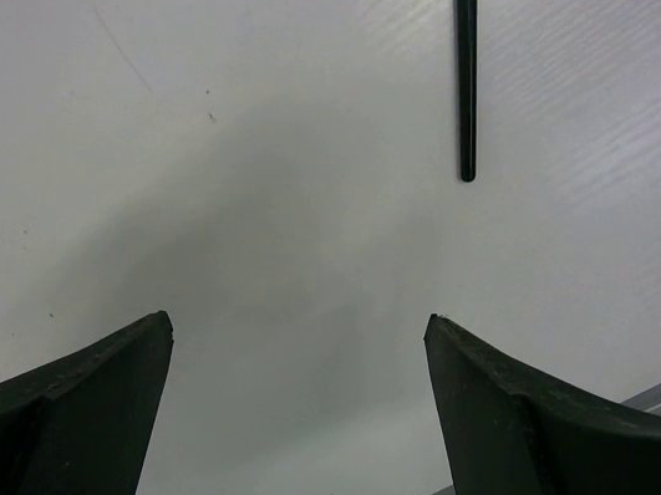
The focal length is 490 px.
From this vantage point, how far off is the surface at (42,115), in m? 0.192 metres
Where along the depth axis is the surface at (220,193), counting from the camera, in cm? 19.9 centimetres
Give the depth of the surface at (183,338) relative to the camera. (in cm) 22.3 centimetres
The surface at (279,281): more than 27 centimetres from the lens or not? no
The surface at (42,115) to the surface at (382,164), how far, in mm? 136 millimetres
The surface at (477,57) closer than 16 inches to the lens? yes
